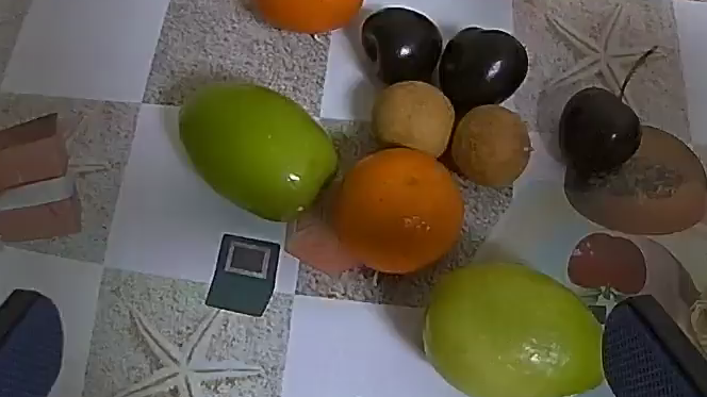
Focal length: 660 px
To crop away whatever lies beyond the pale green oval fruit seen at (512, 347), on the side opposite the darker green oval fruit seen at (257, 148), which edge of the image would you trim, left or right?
right
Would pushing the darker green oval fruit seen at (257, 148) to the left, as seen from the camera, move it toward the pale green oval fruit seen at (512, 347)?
no
